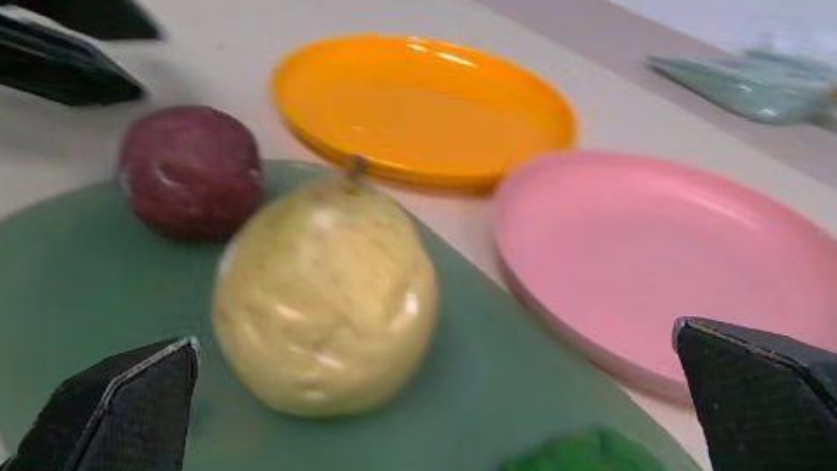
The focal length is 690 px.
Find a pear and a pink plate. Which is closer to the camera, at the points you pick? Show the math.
Pear: pixel (327, 301), depth ≈ 19.8 cm
Pink plate: pixel (619, 245), depth ≈ 35.9 cm
Compare the depths: 19.8 < 35.9
Closer: pear
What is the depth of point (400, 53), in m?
0.50
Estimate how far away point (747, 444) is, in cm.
8.3
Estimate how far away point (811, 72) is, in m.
0.58
